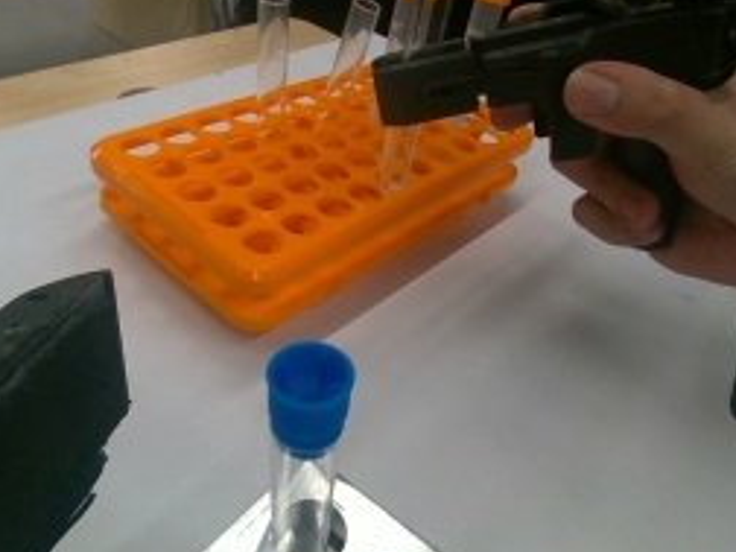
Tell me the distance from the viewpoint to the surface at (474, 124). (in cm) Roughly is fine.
40 centimeters

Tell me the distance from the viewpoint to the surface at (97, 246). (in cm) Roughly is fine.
32 centimeters

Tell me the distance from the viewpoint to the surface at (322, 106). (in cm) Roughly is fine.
38 centimeters

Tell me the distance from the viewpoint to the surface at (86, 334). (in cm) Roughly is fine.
8 centimeters

